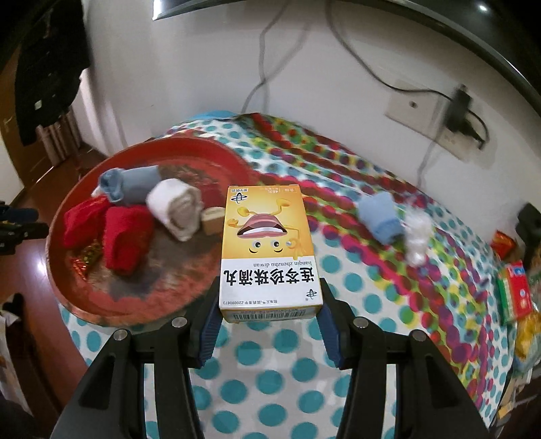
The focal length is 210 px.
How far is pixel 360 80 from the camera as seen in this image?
10.60 inches

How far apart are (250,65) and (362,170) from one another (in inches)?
12.88

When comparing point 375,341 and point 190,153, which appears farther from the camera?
point 190,153

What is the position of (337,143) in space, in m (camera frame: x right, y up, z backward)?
(0.136, 0.173, -0.379)

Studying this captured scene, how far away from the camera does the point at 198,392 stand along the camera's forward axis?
0.136 meters

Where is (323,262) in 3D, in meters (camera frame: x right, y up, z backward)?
(0.062, -0.039, -0.233)

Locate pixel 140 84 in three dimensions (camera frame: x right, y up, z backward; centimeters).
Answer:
(-49.8, 55.7, -53.8)

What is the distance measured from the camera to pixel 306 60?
0.955 feet

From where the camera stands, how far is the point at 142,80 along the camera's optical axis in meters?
0.519

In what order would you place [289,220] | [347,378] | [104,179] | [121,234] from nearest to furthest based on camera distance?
[289,220] < [347,378] < [121,234] < [104,179]

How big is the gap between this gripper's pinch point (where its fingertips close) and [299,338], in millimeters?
88

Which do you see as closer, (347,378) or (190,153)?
(347,378)

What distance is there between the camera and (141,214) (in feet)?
0.699

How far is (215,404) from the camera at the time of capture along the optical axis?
0.130 metres

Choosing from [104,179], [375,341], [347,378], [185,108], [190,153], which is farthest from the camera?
[185,108]

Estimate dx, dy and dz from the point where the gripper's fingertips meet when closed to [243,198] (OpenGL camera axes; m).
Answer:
(-0.018, 0.057, -0.004)

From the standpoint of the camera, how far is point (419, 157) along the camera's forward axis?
0.298 metres

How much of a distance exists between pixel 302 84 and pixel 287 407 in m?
0.485

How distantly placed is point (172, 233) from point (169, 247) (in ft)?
0.072

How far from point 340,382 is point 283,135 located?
423 mm

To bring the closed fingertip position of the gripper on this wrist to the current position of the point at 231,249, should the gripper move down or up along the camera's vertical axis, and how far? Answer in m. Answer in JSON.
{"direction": "up", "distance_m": 0.026}

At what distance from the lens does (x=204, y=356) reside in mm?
68

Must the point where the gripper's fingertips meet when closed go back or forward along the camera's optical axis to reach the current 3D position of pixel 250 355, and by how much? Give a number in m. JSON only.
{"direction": "forward", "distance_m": 0.035}

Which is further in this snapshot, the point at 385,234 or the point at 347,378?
the point at 385,234

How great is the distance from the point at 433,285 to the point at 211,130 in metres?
0.469

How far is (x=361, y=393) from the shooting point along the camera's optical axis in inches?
1.64

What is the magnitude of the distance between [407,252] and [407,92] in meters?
0.261
